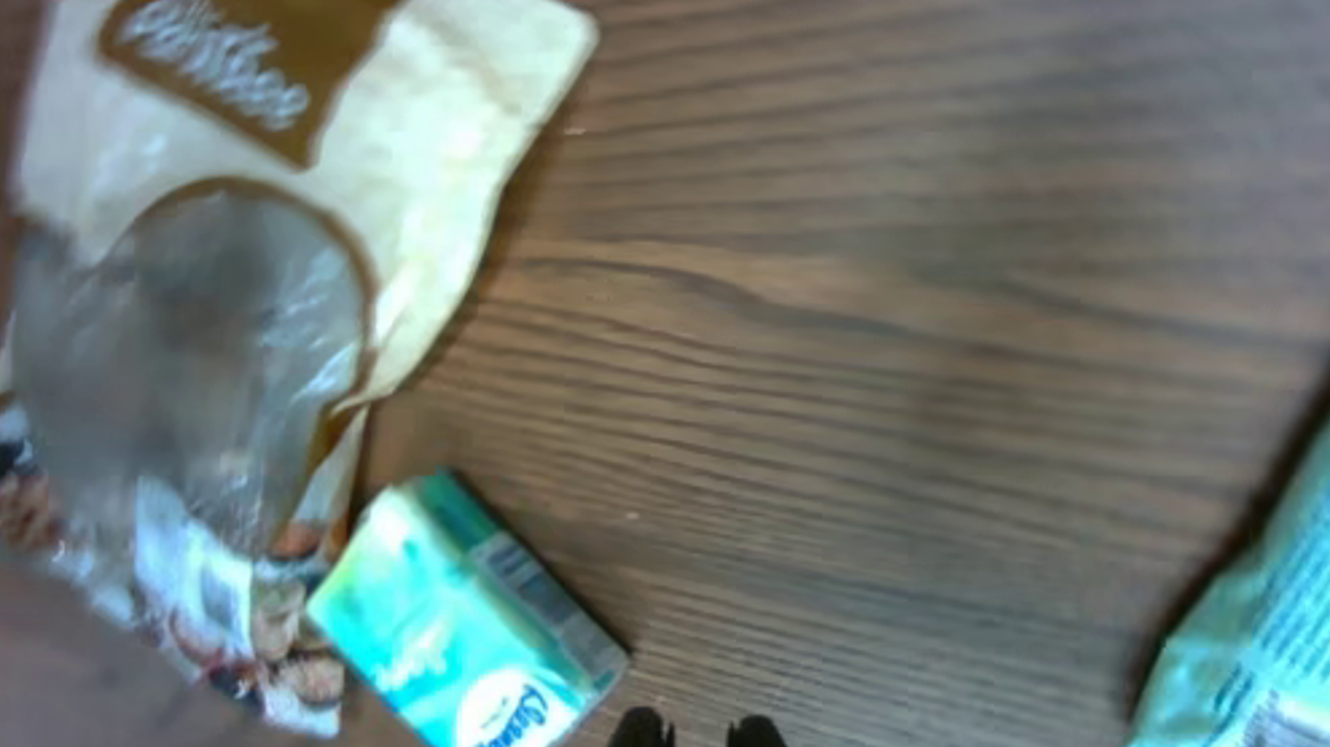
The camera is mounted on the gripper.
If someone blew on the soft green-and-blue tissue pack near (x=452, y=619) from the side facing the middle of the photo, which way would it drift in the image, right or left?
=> left
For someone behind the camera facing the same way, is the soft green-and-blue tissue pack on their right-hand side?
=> no
